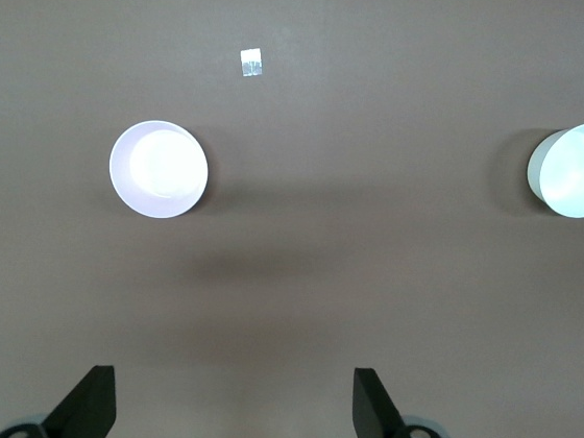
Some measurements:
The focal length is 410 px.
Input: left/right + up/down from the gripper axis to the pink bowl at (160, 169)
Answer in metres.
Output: Move 0.125 m left and 0.099 m up.
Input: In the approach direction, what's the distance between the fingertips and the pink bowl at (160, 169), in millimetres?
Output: The pink bowl at (160, 169) is 380 mm ahead.
